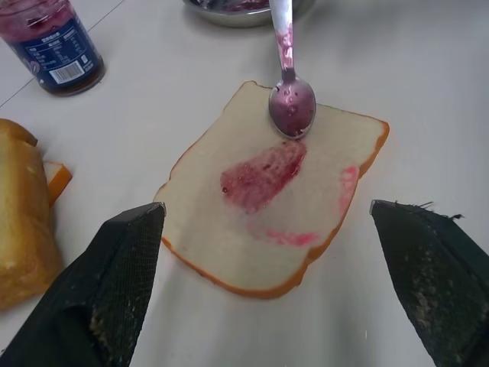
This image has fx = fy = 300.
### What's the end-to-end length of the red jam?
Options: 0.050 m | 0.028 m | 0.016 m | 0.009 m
0.050 m

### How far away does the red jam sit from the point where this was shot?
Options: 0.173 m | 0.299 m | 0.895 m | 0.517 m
0.173 m

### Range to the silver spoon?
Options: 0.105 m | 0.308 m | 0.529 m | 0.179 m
0.179 m

